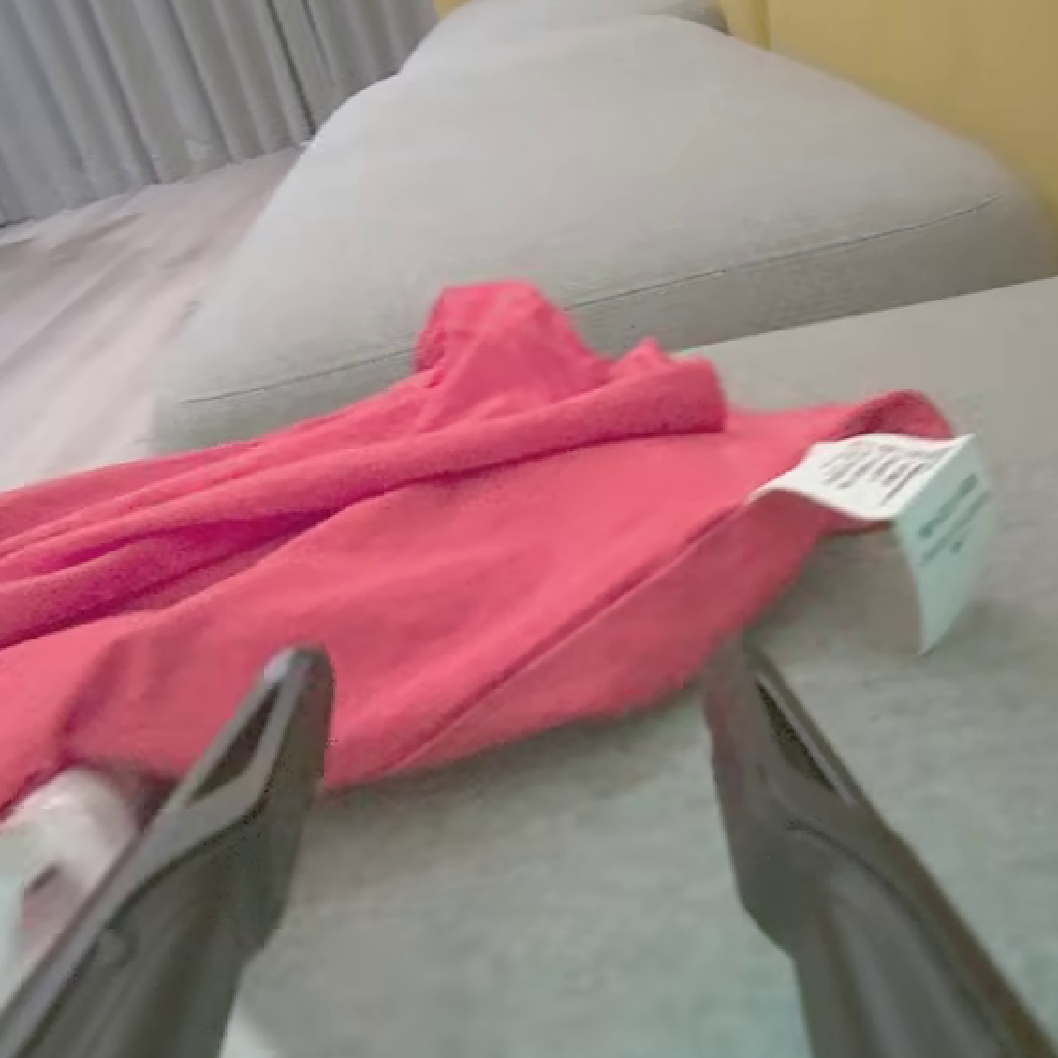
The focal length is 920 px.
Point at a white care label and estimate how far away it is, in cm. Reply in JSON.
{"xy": [899, 480], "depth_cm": 16.2}
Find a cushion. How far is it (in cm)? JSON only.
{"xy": [648, 171], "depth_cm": 56.6}
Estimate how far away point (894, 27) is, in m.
0.75
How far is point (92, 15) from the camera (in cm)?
312.3
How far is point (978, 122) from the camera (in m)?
0.61
